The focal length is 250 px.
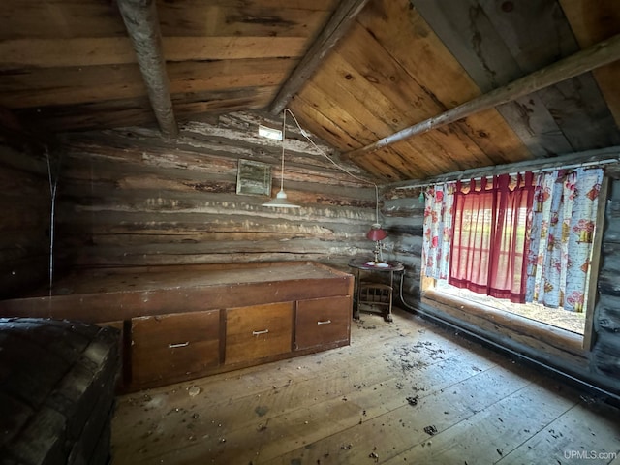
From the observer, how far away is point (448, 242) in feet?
10.2

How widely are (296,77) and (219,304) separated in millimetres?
2162

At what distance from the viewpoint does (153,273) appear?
2.56 m

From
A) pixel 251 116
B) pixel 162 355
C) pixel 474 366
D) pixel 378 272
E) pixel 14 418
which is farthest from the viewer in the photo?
pixel 378 272

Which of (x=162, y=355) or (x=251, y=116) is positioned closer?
(x=162, y=355)

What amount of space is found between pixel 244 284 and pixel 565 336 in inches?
113

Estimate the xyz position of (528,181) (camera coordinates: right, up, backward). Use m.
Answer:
(2.03, 0.47, -2.35)

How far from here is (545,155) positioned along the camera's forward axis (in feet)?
7.40

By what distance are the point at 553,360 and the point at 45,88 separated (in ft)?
14.5

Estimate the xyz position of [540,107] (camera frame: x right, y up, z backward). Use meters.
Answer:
(1.69, 0.92, -1.85)

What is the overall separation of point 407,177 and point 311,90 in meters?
1.82

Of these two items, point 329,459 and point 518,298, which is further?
point 518,298

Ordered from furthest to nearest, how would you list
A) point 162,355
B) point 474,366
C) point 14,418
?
point 474,366, point 162,355, point 14,418

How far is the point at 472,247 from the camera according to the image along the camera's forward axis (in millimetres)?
2867

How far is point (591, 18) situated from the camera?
1.31 metres

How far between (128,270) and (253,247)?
1.29m

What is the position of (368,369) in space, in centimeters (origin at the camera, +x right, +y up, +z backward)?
(54, -126, -231)

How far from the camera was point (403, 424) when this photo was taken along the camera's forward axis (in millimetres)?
1700

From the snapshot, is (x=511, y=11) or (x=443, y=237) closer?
(x=511, y=11)

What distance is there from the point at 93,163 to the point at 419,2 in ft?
9.68

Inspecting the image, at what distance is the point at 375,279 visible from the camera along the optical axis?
4.02 metres

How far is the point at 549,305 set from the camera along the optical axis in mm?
2227

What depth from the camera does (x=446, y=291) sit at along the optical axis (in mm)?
3479
